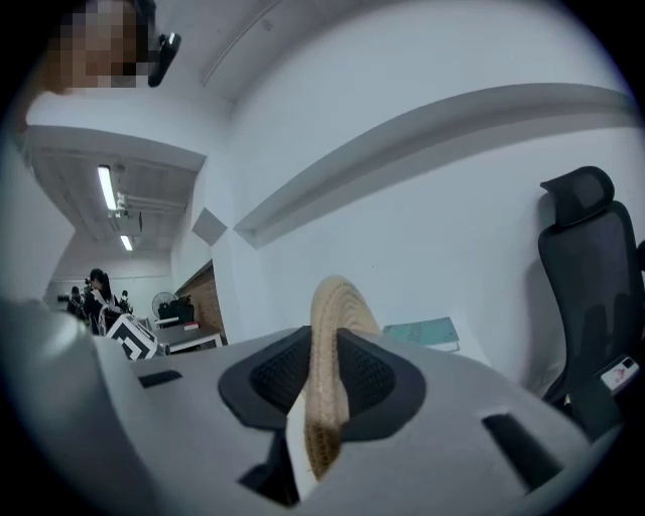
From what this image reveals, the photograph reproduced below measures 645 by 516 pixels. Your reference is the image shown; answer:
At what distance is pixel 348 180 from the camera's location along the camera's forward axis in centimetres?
63.6

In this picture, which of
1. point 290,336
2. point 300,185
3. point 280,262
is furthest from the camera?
point 280,262

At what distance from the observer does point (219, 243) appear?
1.01 m

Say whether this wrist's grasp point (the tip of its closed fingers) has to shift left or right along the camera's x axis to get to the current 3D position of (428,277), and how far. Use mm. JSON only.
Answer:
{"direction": "right", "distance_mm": 375}

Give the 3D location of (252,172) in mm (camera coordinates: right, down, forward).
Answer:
(-424, -480, 798)

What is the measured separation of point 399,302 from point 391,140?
0.62m

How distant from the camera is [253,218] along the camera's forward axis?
2.867ft

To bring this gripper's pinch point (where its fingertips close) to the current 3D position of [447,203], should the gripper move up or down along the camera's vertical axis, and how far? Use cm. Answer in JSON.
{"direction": "up", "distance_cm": 22.5}

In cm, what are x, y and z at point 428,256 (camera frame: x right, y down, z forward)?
(36.7, 1.2, 46.6)

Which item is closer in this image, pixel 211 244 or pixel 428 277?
pixel 428 277

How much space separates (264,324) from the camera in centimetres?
90.2

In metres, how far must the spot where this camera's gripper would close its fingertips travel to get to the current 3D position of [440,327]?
0.51

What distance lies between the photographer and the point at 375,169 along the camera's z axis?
22.27 inches

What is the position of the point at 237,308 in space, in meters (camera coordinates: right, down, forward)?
(-0.535, 0.348, 0.839)

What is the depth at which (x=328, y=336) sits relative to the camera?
101mm

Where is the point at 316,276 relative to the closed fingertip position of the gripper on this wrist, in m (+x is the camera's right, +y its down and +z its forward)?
(-0.024, 0.063, 0.627)

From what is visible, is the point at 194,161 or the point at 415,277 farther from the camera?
the point at 194,161

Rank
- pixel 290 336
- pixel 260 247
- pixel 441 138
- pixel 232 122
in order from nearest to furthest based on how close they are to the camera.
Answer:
pixel 290 336, pixel 441 138, pixel 260 247, pixel 232 122

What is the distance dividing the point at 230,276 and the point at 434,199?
1139mm

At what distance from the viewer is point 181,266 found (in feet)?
8.24

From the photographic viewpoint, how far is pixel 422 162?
0.46 meters

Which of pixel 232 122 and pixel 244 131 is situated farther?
pixel 232 122

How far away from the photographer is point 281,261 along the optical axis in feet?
2.88

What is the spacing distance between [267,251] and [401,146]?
3.011ft

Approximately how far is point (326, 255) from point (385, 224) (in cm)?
29.7

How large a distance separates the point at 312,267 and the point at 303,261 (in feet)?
0.21

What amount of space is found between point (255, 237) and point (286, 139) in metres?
0.67
